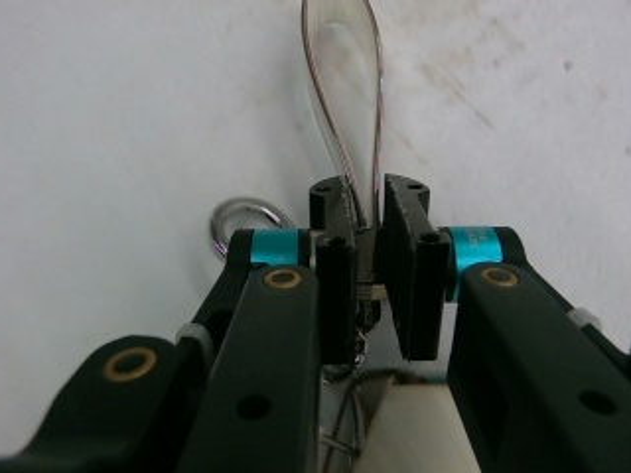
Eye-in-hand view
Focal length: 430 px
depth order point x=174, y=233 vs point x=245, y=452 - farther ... point x=174, y=233
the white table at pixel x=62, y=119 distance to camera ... 13.2 cm
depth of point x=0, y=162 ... 12.9 cm
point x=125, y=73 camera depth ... 13.6 cm
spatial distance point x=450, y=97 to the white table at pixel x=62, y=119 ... 11.7 cm
